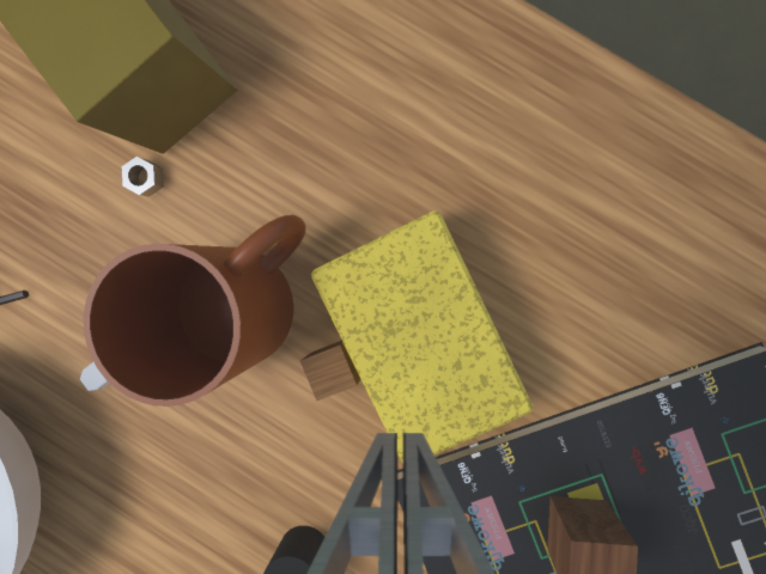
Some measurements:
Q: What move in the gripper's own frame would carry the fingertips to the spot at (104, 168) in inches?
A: 7.0 in to the left, 0.8 in up and 8.1 in forward
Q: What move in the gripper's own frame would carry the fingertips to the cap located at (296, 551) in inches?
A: 2.3 in to the left, 6.6 in down and 3.4 in forward
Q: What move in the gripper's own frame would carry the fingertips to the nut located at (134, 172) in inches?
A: 6.2 in to the left, 0.7 in up and 7.8 in forward
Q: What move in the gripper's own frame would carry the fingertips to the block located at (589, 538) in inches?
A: 3.6 in to the right, 4.8 in down and 2.4 in forward
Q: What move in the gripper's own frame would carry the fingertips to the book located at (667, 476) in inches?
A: 5.8 in to the right, 4.8 in down and 3.9 in forward
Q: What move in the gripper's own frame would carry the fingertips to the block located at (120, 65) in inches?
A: 4.9 in to the left, 3.1 in up and 5.9 in forward
